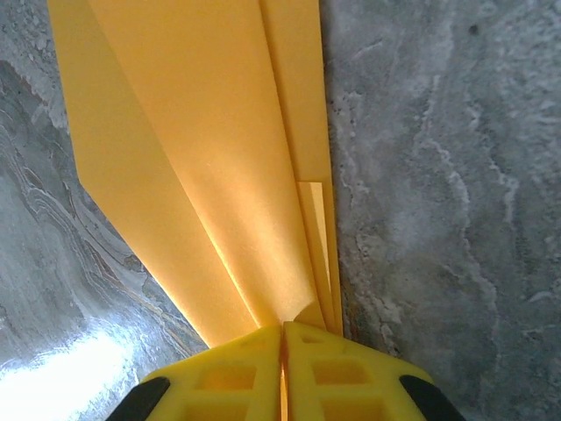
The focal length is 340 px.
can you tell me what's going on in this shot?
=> yellow gripper fingers are at the end of a folded yellow-orange sheet lying on a grey stone-like surface.
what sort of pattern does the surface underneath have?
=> wavy, stone-like veins
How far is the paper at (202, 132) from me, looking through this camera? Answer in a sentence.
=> The paper at (202, 132) sits 8.9 centimeters from the camera.
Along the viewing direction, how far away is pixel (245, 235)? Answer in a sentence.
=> Measured from the camera, pixel (245, 235) is 8.9 centimeters away.
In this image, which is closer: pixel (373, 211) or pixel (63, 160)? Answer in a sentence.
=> Of pixel (373, 211) and pixel (63, 160), nearest the camera position is pixel (373, 211).
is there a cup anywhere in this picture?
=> no, there's no cup in view.
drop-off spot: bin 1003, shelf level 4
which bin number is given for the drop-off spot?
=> the drop-off spot is bin 1003.
